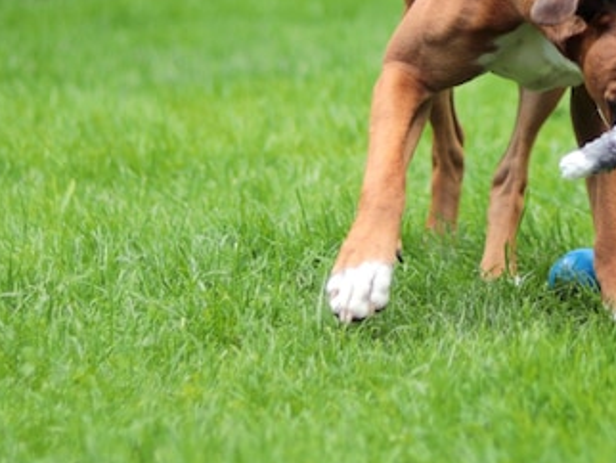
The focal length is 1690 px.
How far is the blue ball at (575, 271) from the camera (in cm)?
378.5
